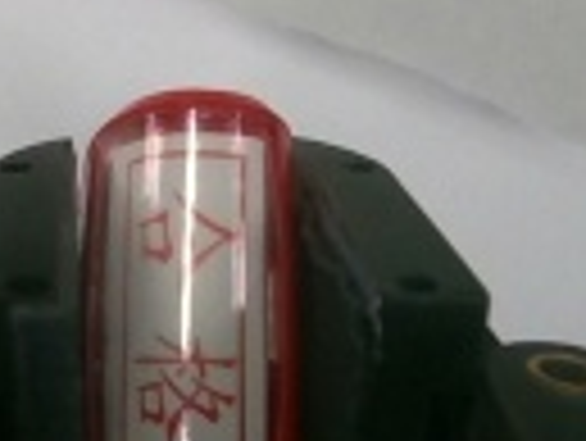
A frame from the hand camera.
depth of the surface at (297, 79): 14 cm
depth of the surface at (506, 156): 15 cm
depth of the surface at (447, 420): 9 cm
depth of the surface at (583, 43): 16 cm
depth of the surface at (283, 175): 11 cm
